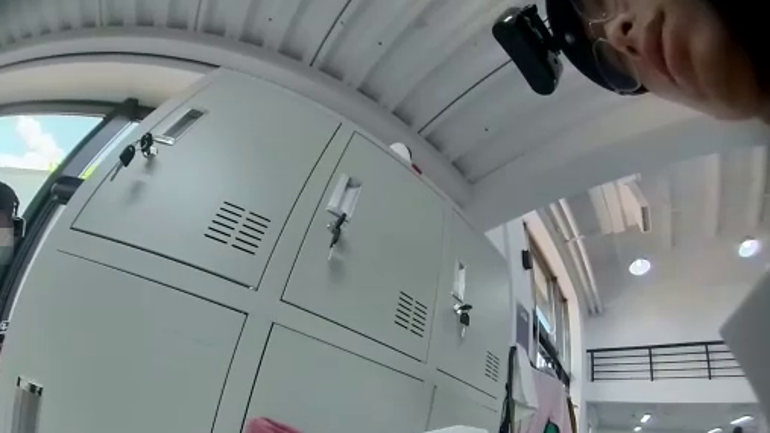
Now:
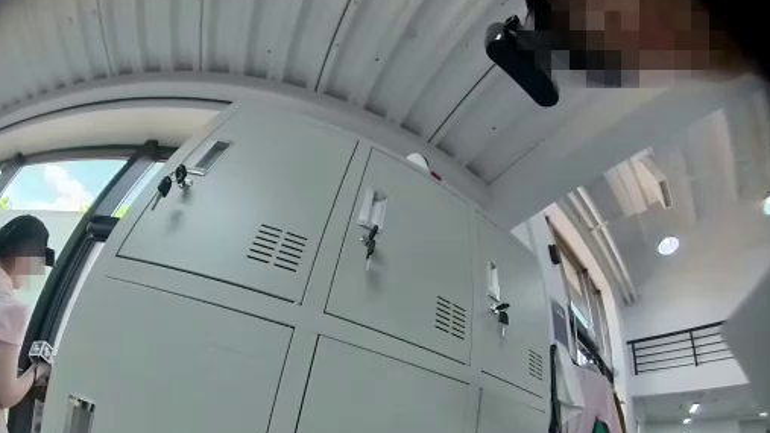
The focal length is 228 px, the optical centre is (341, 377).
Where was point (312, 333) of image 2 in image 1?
[266, 321]
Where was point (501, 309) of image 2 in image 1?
[464, 310]
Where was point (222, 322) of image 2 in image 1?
[173, 305]
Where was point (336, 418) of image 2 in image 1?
[286, 409]
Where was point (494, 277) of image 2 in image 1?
[461, 277]
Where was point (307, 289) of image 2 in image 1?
[265, 274]
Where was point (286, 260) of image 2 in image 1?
[245, 242]
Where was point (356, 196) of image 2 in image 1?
[328, 180]
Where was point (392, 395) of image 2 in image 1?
[344, 388]
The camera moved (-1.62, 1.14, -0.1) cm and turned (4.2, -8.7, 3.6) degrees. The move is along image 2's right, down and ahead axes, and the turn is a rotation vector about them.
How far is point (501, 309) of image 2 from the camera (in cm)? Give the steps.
In image 1: (464, 310)
Lens distortion: too large to triangulate
Depth by eye ≈ 38.5 cm
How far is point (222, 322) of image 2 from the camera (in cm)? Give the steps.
In image 1: (173, 305)
Lens distortion: too large to triangulate
Depth by eye ≈ 24.1 cm
